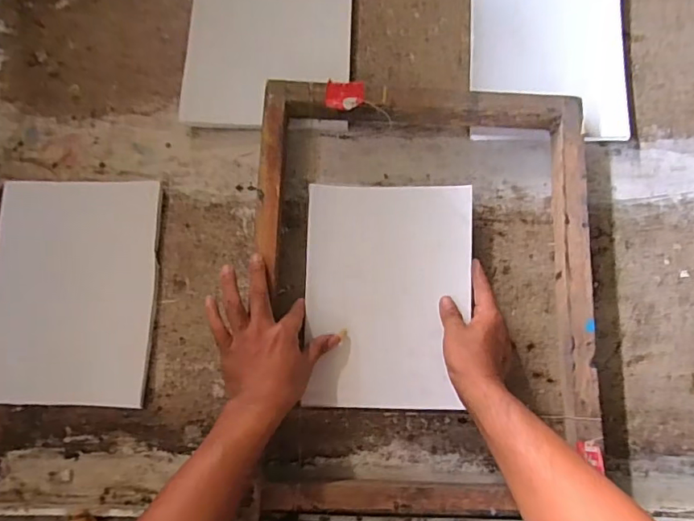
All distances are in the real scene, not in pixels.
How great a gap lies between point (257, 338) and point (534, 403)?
338 mm

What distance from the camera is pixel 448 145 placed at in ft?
2.216

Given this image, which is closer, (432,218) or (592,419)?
(592,419)

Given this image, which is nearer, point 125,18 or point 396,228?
point 396,228

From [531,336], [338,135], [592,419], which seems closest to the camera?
[592,419]

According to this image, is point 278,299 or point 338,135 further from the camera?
point 338,135

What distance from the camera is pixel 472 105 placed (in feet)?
2.086

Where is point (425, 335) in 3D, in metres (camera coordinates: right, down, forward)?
(0.096, 0.091, 0.610)

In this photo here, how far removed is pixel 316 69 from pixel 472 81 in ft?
0.693

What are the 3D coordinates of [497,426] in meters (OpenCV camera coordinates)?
(0.145, 0.160, 0.476)

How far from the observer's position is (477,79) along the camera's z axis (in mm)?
696

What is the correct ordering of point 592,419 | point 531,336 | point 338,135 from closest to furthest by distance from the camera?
point 592,419 < point 531,336 < point 338,135

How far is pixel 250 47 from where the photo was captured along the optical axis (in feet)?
2.243

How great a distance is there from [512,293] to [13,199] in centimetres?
61.6

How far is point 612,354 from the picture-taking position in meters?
0.608

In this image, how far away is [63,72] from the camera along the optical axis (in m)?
0.705

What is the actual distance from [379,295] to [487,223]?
16.9 centimetres

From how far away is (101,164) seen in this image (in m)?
0.674

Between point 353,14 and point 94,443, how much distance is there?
63.9 centimetres

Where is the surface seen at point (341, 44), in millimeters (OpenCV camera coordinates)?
(-5, -286, 698)

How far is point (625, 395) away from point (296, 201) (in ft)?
1.541

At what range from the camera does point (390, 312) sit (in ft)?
2.022

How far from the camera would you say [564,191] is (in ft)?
2.013
